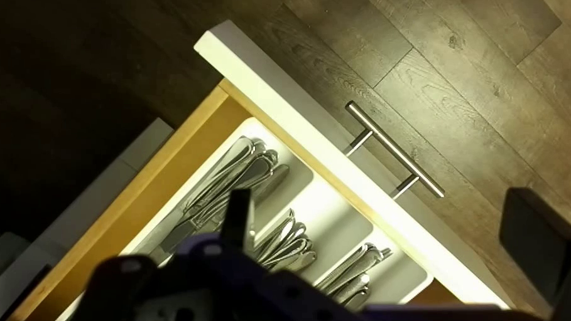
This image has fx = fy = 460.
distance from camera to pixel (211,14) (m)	1.2
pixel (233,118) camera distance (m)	0.5
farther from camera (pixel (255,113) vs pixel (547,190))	pixel (547,190)
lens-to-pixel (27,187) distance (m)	1.4
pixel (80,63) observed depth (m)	1.3
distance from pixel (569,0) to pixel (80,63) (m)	1.3
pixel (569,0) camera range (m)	1.2
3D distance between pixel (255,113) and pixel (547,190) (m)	1.2
